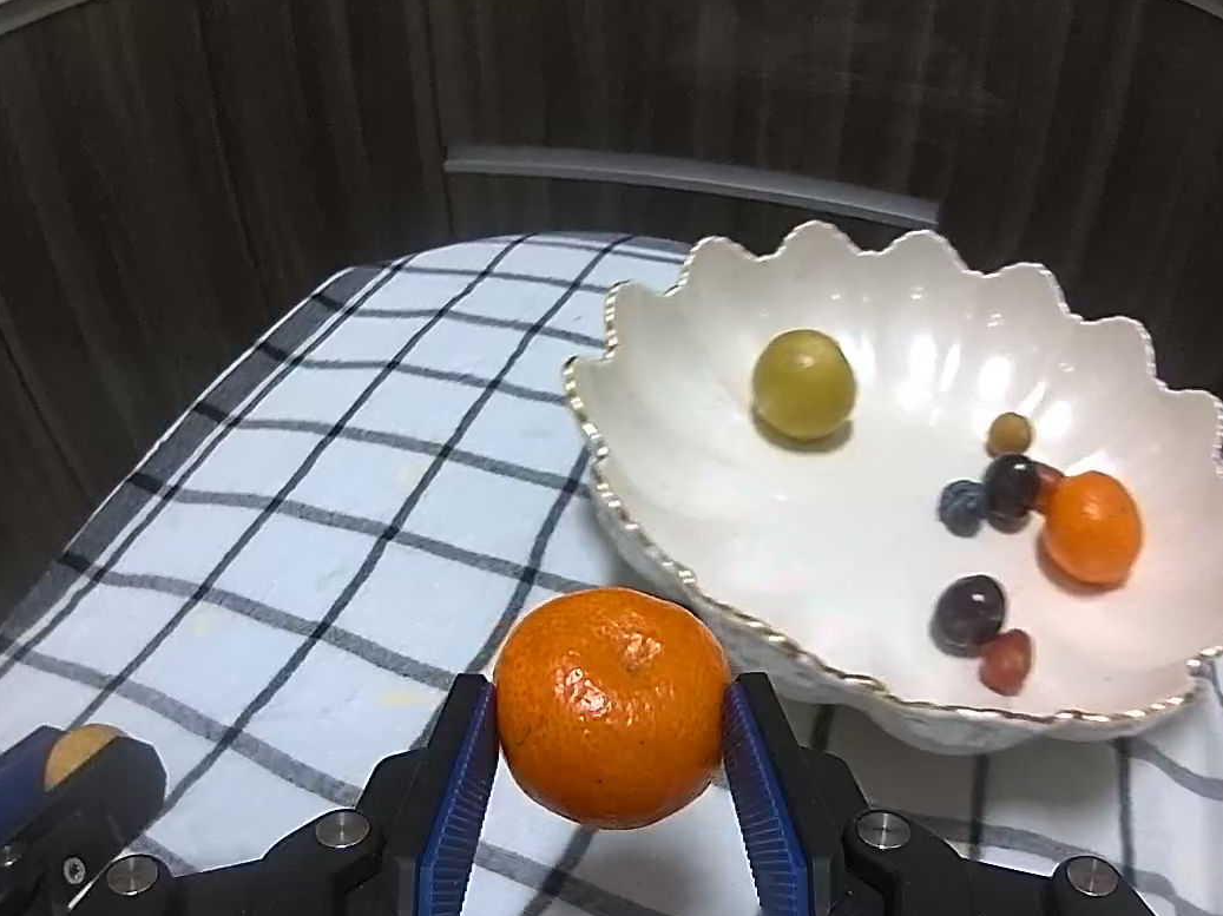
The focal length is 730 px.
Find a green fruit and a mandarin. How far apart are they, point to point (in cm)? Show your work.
Green fruit: at (804, 384), depth ≈ 29.7 cm
Mandarin: at (611, 704), depth ≈ 11.0 cm
Difference across the image ≈ 11.4 cm
Depth difference = 29.7 - 11.0 = 18.7 cm
Distance = √(difference across the image² + depth difference²) = √(11.4² + 18.7²) = 21.9 cm
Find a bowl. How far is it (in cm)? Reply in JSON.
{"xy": [1177, 439], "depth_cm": 25.2}
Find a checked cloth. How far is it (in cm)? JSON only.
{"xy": [316, 533], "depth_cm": 28.9}
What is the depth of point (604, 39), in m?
0.66
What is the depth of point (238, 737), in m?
0.22
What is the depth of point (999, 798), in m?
0.20
